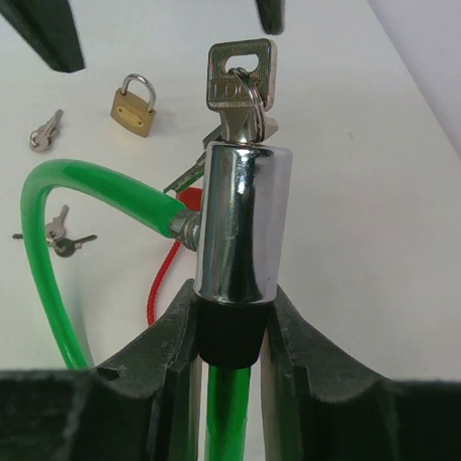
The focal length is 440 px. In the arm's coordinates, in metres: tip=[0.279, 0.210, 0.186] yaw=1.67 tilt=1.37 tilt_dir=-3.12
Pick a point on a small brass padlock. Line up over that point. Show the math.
Small brass padlock: pixel (133, 113)
Spot straight below the gripper: (234, 290)
Error right in the picture ~ -0.030 m
Error up in the picture ~ 0.215 m
Picture right, in the arm's axes = (cos(yaw), sin(yaw)) = (cos(1.67), sin(1.67)) = (-0.099, 0.995)
Picture up, in the arm's axes = (-sin(yaw), cos(yaw)) = (-0.995, -0.099)
Move = error right * picture right + error up * picture up = -0.030 * (-0.099, 0.995) + 0.215 * (-0.995, -0.099) = (-0.211, -0.051) m
Target = tip + move = (0.279, 0.210) + (-0.211, -0.051) = (0.068, 0.159) m
Length of the move = sqrt((-0.211)**2 + (-0.051)**2) = 0.217 m
Lined up already (within 0.02 m)? 0.217 >= 0.02, so no
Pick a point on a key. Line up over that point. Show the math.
Key: pixel (41, 136)
Spot straight below the gripper: (234, 290)
Error right in the picture ~ -0.098 m
Error up in the picture ~ 0.181 m
Picture right, in the arm's axes = (cos(yaw), sin(yaw)) = (cos(1.67), sin(1.67)) = (-0.099, 0.995)
Picture up, in the arm's axes = (-sin(yaw), cos(yaw)) = (-0.995, -0.099)
Move = error right * picture right + error up * picture up = -0.098 * (-0.099, 0.995) + 0.181 * (-0.995, -0.099) = (-0.170, -0.115) m
Target = tip + move = (0.279, 0.210) + (-0.170, -0.115) = (0.109, 0.095) m
Length of the move = sqrt((-0.170)**2 + (-0.115)**2) = 0.205 m
Lined up already (within 0.02 m)? 0.205 >= 0.02, so no
